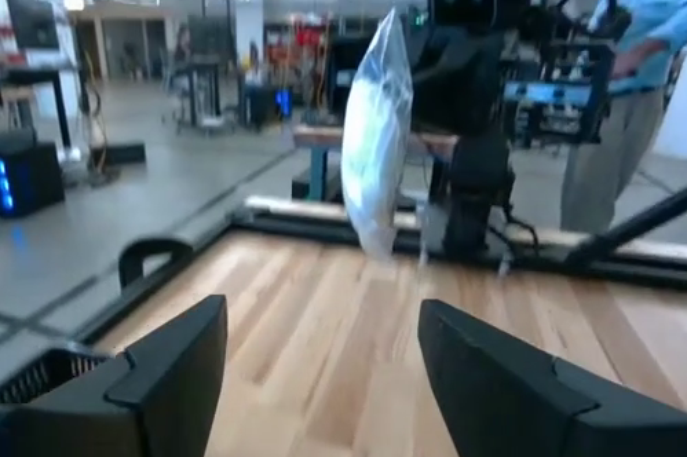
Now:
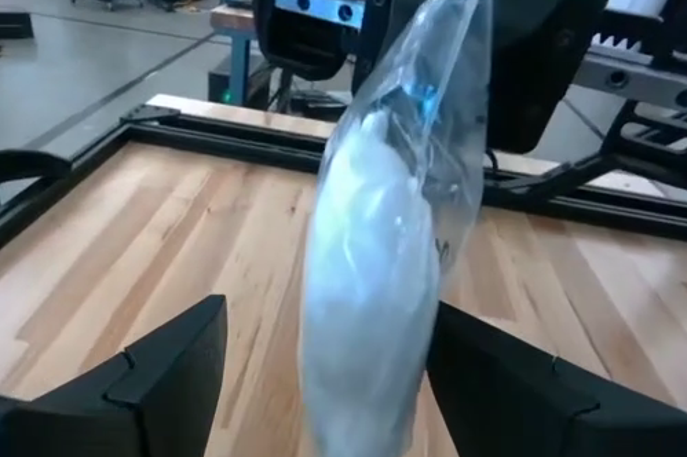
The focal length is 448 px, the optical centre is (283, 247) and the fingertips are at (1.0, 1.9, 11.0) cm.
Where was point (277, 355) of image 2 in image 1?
[341, 374]
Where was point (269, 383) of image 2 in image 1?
[334, 392]
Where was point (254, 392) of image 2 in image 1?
[323, 397]
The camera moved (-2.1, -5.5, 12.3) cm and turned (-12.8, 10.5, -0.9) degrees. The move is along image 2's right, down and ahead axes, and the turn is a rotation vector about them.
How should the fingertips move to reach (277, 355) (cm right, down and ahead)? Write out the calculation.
In image 1: (341, 374)
Lens distortion: small
Corrected for the turn = (341, 374) rotated by (12.8, -10.5, 0.9) degrees = (256, 270)
Disparity in y = 270 - 355 = -85 px
Pixels from centre = 270 - 247 = 23 px
Depth = (focal length · move down - pixels from centre · move ahead) / disparity = (448 · (-5.5) - 23 · 12.3) / (-85) = (-2464 - 282.9) / (-85) = -2746.9 / (-85) = 32.3 cm
Right of the camera = (x - centre x) · depth / focal length = (277 - 283) · 32.3 / 448 = -0.4 cm
Down from the camera = (y - centre y) · depth / focal length = (355 - 247) · 32.3 / 448 = 7.8 cm
From the fingertips = (right, down, depth) - fingertips = (-0.4, 7.8, 32.3) - (1.0, 1.9, 11.0) = (-1.4, 5.9, 21.3) cm
Would the fingertips close on that exact spot? no
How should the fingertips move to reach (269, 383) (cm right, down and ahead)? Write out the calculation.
In image 1: (334, 392)
Lens distortion: small
Corrected for the turn = (334, 392) rotated by (12.8, -10.5, 0.9) degrees = (249, 287)
Disparity in y = 287 - 383 = -96 px
Pixels from centre = 287 - 247 = 40 px
Depth = (focal length · move down - pixels from centre · move ahead) / disparity = (448 · (-5.5) - 40 · 12.3) / (-96) = (-2464 - 492) / (-96) = -2956 / (-96) = 30.8 cm
Right of the camera = (x - centre x) · depth / focal length = (269 - 283) · 30.8 / 448 = -1.0 cm
Down from the camera = (y - centre y) · depth / focal length = (383 - 247) · 30.8 / 448 = 9.3 cm
From the fingertips = (right, down, depth) - fingertips = (-1.0, 9.3, 30.8) - (1.0, 1.9, 11.0) = (-2.0, 7.4, 19.8) cm
Would the fingertips close on that exact spot? no
